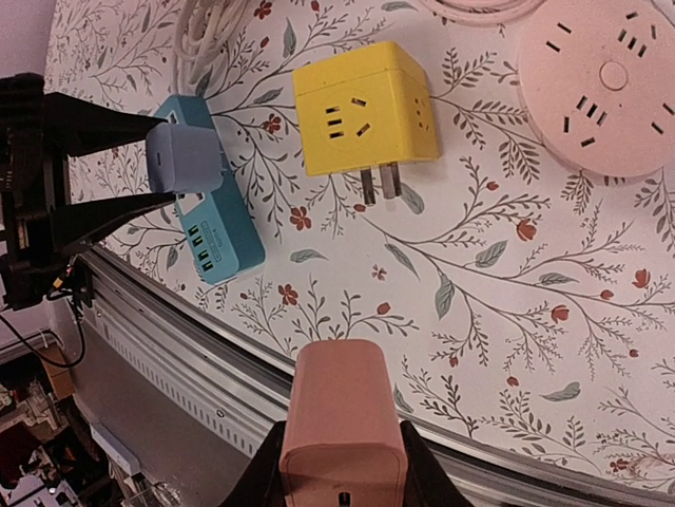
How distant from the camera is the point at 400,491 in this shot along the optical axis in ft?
0.229

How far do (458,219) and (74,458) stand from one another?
4.653 m

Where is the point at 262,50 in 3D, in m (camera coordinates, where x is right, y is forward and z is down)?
(-0.059, 0.243, -0.154)

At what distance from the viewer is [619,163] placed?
0.441 feet

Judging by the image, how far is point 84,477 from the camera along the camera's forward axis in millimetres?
2613

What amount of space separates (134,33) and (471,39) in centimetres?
35.9

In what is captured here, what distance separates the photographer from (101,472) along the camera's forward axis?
270.6cm

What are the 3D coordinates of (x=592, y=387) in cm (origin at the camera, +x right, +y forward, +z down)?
(16.7, 18.6, 8.9)

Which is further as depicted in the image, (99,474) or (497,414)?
(99,474)

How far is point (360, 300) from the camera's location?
253mm

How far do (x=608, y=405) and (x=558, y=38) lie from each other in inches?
8.90

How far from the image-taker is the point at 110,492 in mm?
2507

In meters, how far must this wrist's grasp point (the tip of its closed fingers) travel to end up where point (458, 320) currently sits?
0.150

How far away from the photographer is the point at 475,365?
0.223 meters

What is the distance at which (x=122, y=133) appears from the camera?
7.41 inches

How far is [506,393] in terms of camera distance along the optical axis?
21.6cm

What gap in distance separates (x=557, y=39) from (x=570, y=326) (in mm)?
164

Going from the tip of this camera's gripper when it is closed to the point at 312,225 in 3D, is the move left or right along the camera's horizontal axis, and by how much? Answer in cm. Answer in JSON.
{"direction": "left", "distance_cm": 2.0}

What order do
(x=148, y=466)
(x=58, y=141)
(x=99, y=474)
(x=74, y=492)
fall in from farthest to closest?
1. (x=99, y=474)
2. (x=74, y=492)
3. (x=148, y=466)
4. (x=58, y=141)

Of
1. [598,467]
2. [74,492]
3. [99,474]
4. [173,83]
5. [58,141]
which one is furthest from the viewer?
[99,474]

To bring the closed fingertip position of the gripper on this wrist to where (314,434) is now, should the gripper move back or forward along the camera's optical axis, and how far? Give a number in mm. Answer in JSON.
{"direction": "back", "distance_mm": 26}

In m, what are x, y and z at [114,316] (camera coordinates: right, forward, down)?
(-0.328, 0.450, 0.094)

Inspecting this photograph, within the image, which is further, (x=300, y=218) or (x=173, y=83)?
(x=173, y=83)

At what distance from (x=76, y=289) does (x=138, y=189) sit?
286 mm

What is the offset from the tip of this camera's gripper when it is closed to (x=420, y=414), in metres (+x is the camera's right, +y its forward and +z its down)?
(0.060, 0.158, 0.071)

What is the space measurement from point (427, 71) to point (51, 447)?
15.098ft

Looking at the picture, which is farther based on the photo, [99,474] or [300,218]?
[99,474]
